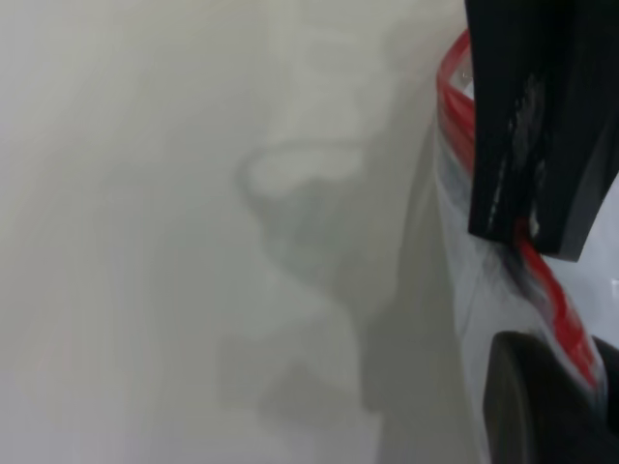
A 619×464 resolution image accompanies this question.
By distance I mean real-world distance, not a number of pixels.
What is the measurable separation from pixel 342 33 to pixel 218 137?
106mm

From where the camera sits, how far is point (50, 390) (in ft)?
0.837

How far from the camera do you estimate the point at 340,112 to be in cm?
33.0

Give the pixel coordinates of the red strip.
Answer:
[542, 280]

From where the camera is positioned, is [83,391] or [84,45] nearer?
[83,391]

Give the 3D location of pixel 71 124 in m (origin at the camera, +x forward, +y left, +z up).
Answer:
(0.331, 0.135, 0.064)

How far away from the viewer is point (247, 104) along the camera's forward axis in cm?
33.6

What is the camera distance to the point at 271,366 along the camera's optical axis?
25.9 cm

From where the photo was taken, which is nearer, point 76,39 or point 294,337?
point 294,337

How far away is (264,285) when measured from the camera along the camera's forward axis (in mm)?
279

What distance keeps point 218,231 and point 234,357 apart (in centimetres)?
6.6

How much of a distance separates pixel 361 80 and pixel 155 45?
5.02 inches

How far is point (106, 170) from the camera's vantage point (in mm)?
314

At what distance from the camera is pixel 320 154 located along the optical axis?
0.316 metres

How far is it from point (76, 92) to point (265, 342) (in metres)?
0.191

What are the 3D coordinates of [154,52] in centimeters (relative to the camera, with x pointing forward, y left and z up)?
(35.9, 9.7, 11.2)

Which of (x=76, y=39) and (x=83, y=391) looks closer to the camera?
(x=83, y=391)

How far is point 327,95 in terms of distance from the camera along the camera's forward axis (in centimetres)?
33.8
